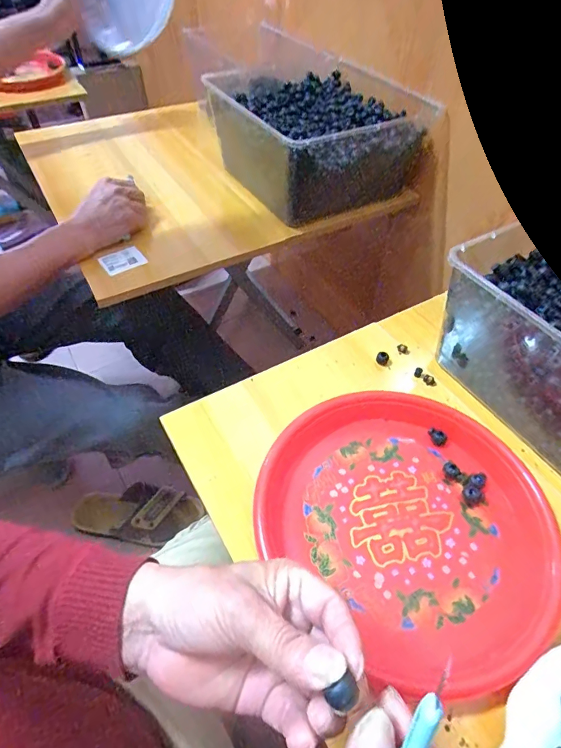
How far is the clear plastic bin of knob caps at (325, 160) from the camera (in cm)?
77.3
